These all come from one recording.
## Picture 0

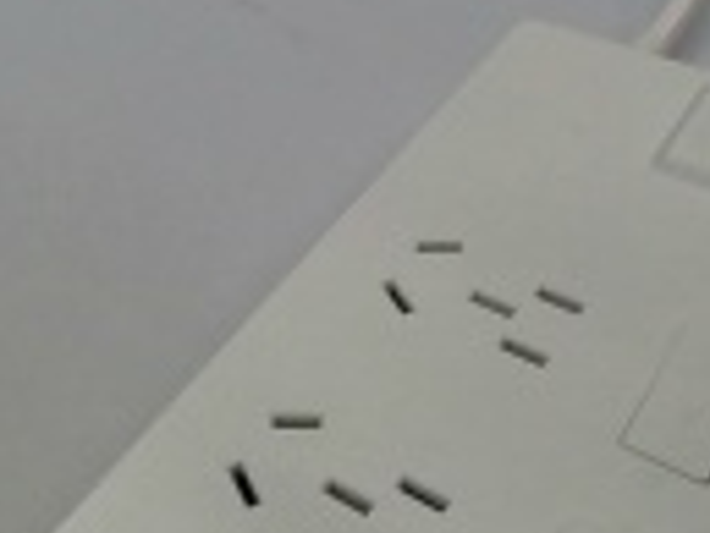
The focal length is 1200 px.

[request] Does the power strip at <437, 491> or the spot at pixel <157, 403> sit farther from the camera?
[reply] The spot at pixel <157, 403>
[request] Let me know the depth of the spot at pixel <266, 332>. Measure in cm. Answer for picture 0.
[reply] 20.3 cm
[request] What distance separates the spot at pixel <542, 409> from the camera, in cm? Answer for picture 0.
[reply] 19.0 cm
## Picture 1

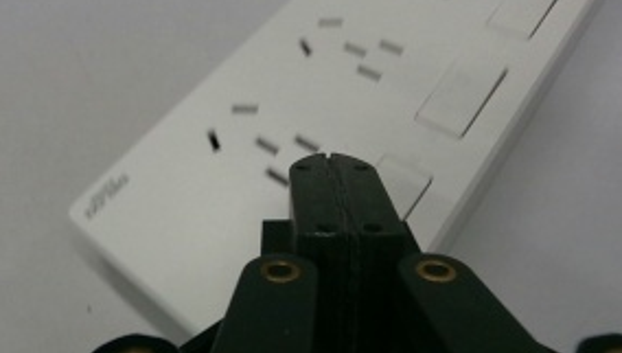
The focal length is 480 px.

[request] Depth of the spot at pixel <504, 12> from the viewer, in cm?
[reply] 14.9 cm
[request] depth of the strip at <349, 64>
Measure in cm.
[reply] 14.3 cm
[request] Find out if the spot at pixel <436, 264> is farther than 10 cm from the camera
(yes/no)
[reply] No
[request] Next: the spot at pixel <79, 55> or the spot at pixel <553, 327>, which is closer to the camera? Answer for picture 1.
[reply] The spot at pixel <553, 327>
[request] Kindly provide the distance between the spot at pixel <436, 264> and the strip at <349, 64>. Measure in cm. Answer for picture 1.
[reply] 8.4 cm
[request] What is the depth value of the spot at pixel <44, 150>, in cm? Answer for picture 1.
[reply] 16.8 cm
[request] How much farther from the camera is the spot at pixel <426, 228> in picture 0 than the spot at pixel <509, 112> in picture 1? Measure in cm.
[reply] 8.9 cm
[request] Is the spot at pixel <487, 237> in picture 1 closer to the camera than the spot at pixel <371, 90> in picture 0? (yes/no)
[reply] Yes
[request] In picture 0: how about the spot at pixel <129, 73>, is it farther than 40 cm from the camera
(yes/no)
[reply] No
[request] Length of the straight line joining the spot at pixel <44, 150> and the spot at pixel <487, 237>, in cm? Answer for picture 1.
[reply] 15.2 cm
